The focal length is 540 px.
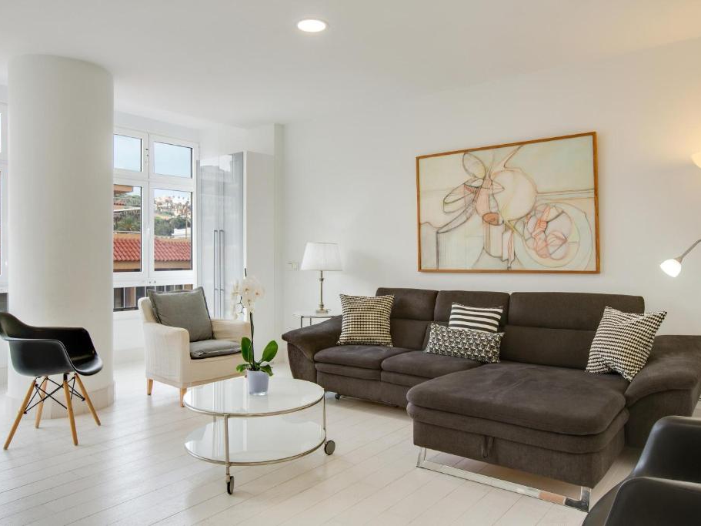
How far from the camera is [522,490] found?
263cm

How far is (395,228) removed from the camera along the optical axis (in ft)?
16.8

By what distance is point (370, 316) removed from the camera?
14.8ft

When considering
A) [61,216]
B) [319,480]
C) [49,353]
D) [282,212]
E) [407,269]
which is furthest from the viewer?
[282,212]

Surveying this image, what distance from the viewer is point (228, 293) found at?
5.76 meters

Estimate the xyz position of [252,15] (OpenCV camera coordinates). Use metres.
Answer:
(-0.59, -1.50, 3.30)

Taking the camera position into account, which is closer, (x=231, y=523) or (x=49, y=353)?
(x=231, y=523)

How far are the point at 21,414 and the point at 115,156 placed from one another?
3.46m

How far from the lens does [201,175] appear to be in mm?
5930

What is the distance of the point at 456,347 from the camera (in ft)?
12.8

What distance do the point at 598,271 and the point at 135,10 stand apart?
3556 mm

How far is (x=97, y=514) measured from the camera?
2.48m

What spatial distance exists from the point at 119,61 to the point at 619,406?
4037 millimetres

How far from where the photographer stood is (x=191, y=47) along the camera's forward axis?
12.5 feet

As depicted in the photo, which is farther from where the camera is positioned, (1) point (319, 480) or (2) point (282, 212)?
(2) point (282, 212)

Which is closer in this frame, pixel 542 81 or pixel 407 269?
pixel 542 81

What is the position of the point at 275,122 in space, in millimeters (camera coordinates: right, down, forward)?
(-800, -1514, 5857)

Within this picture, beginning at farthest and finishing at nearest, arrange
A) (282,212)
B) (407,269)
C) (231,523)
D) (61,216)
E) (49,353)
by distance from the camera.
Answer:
(282,212) > (407,269) > (61,216) > (49,353) > (231,523)

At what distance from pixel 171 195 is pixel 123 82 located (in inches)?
83.1

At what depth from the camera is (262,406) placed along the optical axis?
2.86 m

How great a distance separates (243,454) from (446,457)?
46.4 inches

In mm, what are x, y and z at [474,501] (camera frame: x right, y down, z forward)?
(591, 1136, 2568)

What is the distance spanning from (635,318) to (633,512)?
222 centimetres
